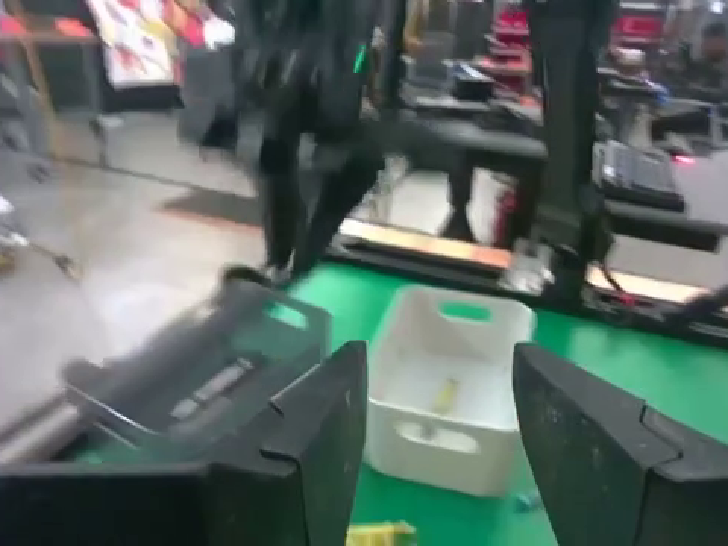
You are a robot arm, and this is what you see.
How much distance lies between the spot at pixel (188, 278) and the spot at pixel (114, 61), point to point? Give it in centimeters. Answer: 387.7 cm
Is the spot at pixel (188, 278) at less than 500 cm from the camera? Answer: yes
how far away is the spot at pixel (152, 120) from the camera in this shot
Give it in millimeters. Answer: 5617 mm
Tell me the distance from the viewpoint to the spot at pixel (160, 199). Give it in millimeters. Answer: 3508 mm
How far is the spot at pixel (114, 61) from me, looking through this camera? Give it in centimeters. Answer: 522.3 cm
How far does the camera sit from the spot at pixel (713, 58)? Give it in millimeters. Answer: 3494 mm
